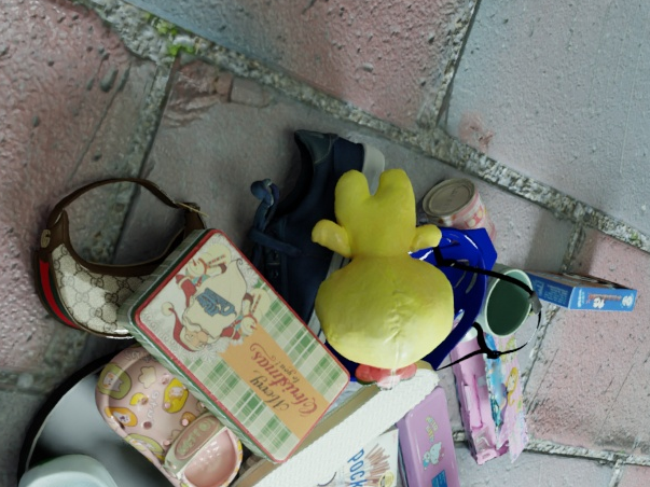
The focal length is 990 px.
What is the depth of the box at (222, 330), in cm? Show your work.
Edge pixels: (159, 267), (316, 424)
Real size ≈ 19.9 cm
Apparent size = √((316 − 159)² + (424 − 267)²) = 222 px
Depth = focal length × real size / apparent size = 990 × 19.9 / 222 = 88.7 cm
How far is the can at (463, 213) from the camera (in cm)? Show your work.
Edge pixels: (421, 204), (494, 226)
Real size ≈ 8.9 cm
Apparent size = √((494 − 421)² + (226 − 204)²) = 76 px
Depth = focal length × real size / apparent size = 990 × 8.9 / 76 = 115.9 cm
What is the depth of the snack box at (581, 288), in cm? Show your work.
Edge pixels: (532, 287), (637, 295)
Real size ≈ 14.3 cm
Apparent size = √((637 − 532)² + (295 − 287)²) = 105 px
Depth = focal length × real size / apparent size = 990 × 14.3 / 105 = 134.8 cm
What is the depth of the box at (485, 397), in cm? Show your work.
Edge pixels: (475, 330), (495, 457)
Real size ≈ 16.5 cm
Apparent size = √((495 − 475)² + (457 − 330)²) = 129 px
Depth = focal length × real size / apparent size = 990 × 16.5 / 129 = 126.6 cm
